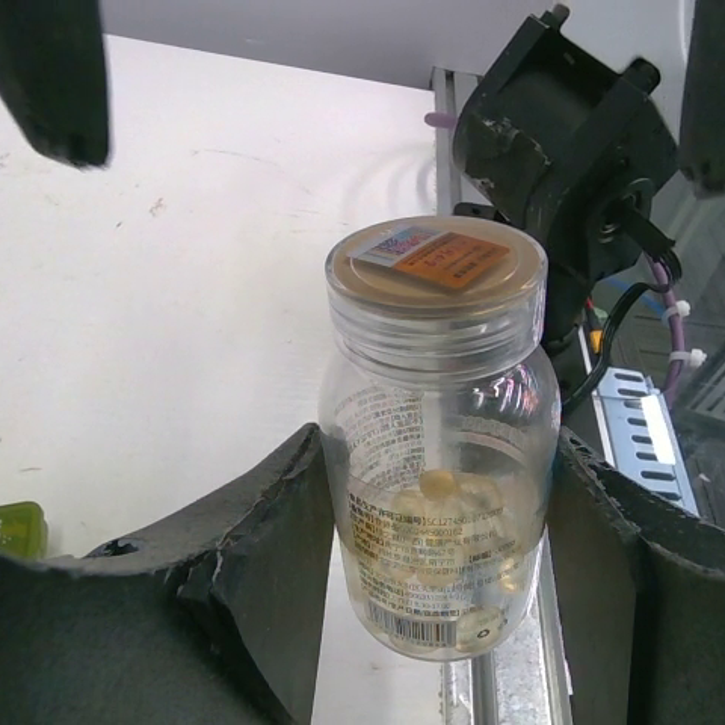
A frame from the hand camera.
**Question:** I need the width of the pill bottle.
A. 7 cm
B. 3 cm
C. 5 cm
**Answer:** C. 5 cm

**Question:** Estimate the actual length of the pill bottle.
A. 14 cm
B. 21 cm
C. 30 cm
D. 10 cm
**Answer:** D. 10 cm

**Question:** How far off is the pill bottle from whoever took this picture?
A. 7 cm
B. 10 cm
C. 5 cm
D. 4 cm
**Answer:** B. 10 cm

